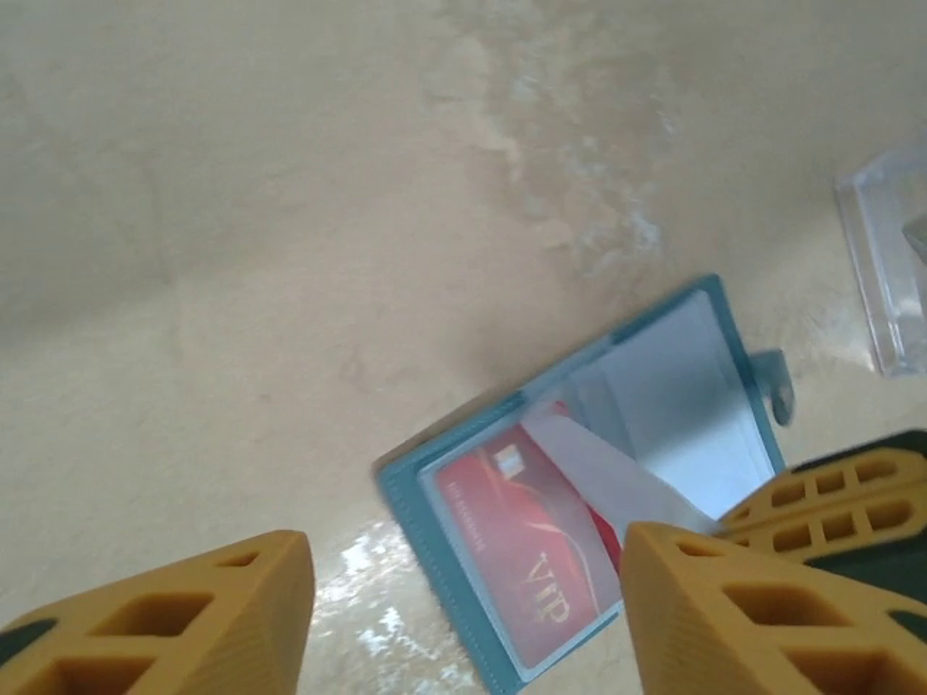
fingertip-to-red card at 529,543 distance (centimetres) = 13
